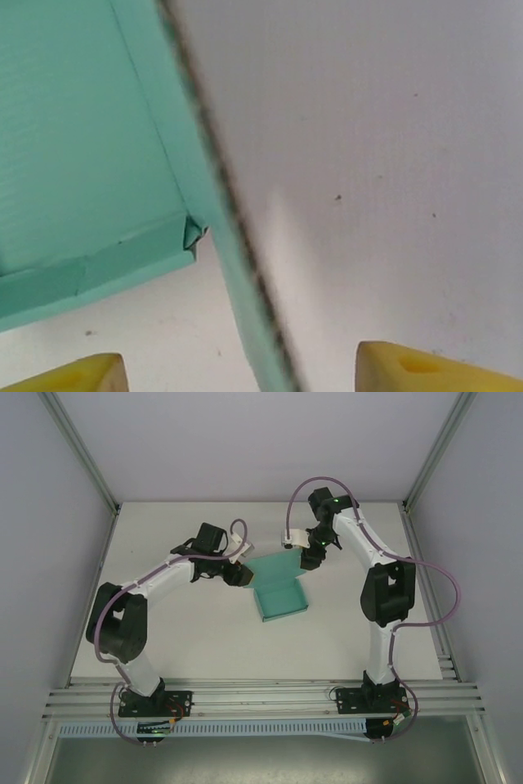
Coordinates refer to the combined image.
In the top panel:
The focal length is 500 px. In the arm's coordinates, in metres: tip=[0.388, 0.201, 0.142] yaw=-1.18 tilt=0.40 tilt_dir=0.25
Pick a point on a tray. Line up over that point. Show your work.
Tray: pixel (24, 120)
Going straight down, the gripper lands at: (215, 244)
Error right in the picture ~ -0.081 m
Error up in the picture ~ 0.055 m
Picture right, in the arm's axes = (cos(yaw), sin(yaw)) = (cos(-1.18), sin(-1.18)) = (0.381, -0.925)
Picture up, in the arm's axes = (-sin(yaw), cos(yaw)) = (0.925, 0.381)
Move = error right * picture right + error up * picture up = -0.081 * (0.381, -0.925) + 0.055 * (0.925, 0.381) = (0.020, 0.096) m
New position = tip + move = (0.388, 0.201) + (0.020, 0.096) = (0.408, 0.297) m
Length of the move = sqrt(0.020**2 + 0.096**2) = 0.098 m
Lined up to begin with (within 0.02 m)? 0.098 >= 0.02, so no
